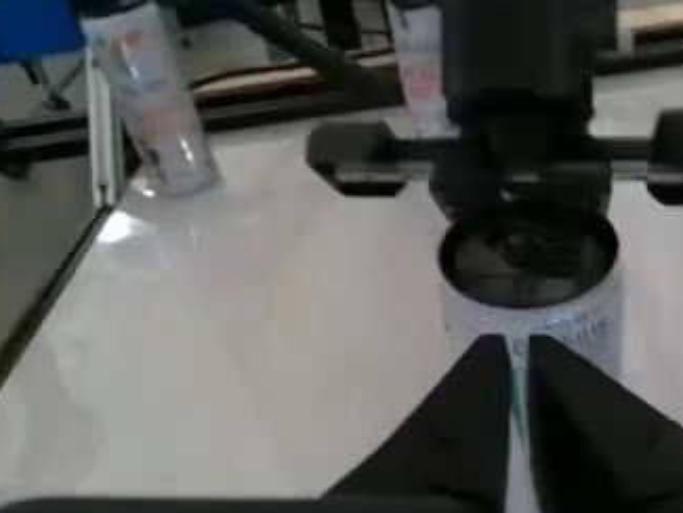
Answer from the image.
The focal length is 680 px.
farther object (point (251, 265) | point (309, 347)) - Point (251, 265).
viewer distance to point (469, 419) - 72 mm.
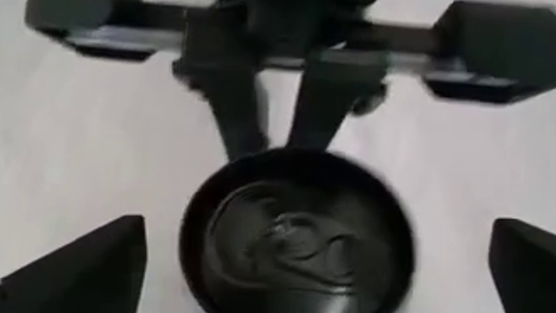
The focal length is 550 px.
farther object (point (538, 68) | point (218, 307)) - Point (538, 68).
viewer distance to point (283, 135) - 364 mm.
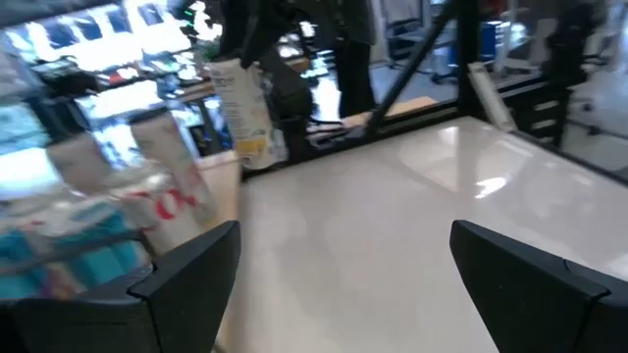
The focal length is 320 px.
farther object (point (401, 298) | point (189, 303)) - Point (401, 298).
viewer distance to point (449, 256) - 370 mm.
